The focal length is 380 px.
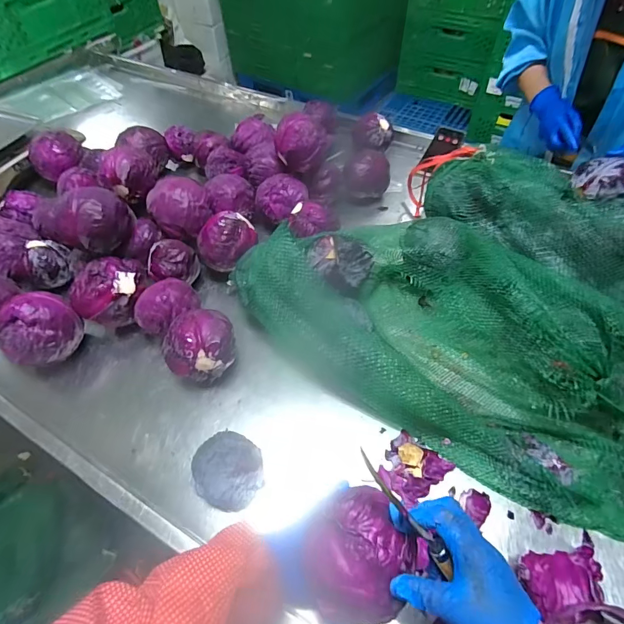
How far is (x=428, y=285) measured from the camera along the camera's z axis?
0.71 m

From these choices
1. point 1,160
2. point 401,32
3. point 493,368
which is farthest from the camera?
point 401,32

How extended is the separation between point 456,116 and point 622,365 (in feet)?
6.84

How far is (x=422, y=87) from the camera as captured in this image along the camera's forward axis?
2.18 m

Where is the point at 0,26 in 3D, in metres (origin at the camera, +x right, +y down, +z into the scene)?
(-0.946, -0.869, 1.169)

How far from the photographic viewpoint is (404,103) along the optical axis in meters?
2.21

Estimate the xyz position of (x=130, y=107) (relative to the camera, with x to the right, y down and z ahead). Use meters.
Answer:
(-0.591, -0.668, 1.255)

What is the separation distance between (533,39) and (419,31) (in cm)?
142.4

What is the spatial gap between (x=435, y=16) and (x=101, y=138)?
67.72 inches

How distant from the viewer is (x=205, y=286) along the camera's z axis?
2.651 feet

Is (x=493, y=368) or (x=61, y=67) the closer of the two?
(x=493, y=368)

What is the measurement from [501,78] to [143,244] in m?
0.91

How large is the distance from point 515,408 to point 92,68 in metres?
1.61

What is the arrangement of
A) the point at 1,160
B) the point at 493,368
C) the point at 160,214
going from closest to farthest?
the point at 493,368
the point at 160,214
the point at 1,160

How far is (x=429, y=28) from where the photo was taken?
77.44 inches

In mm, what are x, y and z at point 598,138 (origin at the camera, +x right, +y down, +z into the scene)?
(610, -369, 819)

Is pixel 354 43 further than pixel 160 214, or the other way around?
pixel 354 43

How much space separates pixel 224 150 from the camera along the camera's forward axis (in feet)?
2.94

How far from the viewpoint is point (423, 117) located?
2210 millimetres

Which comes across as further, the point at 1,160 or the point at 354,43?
the point at 354,43

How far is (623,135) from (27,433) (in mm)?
1240

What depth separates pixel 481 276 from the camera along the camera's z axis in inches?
24.84

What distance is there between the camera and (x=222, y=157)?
2.918ft
